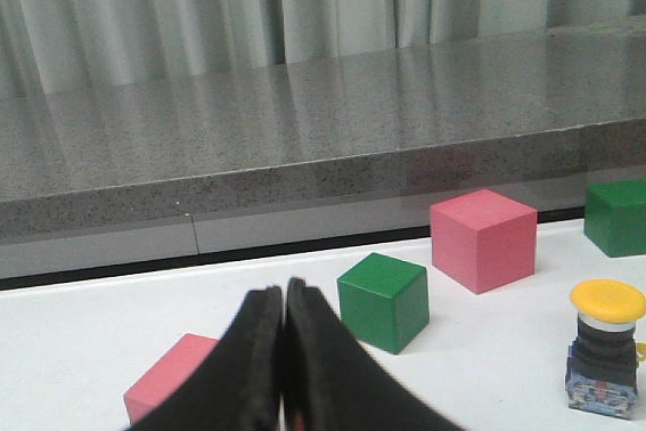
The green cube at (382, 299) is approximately 6.6 cm in width.
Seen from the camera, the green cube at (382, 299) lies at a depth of 39.4 cm.
